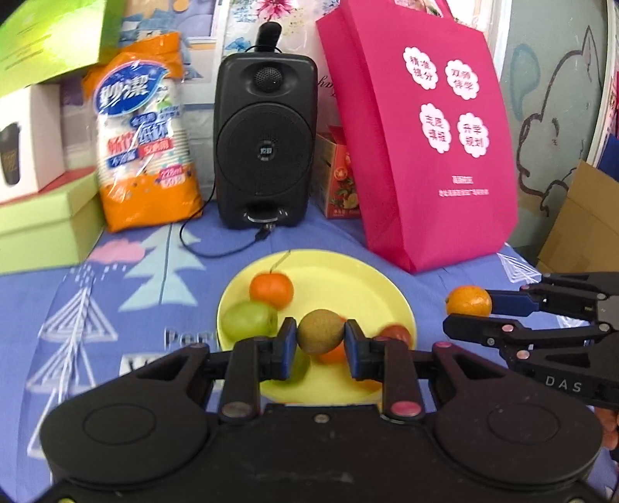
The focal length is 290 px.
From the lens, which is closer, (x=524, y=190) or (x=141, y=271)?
(x=141, y=271)

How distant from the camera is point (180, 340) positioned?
22.7cm

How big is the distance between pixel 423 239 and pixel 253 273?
20.0 cm

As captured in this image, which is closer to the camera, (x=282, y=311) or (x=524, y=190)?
(x=282, y=311)

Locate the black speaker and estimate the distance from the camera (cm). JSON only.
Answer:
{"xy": [265, 143], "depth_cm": 32.2}

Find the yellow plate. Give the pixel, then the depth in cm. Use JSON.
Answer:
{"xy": [371, 286], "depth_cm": 31.3}

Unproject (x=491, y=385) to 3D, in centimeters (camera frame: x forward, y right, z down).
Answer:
(6.1, 4.6, 3.5)

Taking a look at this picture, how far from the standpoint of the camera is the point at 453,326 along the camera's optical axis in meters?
0.172

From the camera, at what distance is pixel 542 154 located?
0.691 meters

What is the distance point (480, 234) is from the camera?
0.394 m

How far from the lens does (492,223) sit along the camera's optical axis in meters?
0.406

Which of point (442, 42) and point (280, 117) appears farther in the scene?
point (442, 42)

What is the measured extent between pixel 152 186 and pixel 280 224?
184 mm

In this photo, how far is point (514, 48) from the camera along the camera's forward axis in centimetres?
44.1

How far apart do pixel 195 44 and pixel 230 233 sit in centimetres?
29.4

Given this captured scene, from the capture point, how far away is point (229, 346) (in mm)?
220

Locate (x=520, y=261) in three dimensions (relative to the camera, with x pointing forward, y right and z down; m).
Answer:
(0.421, 0.354, 0.011)

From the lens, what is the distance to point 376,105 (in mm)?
290

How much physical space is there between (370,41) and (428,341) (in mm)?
361
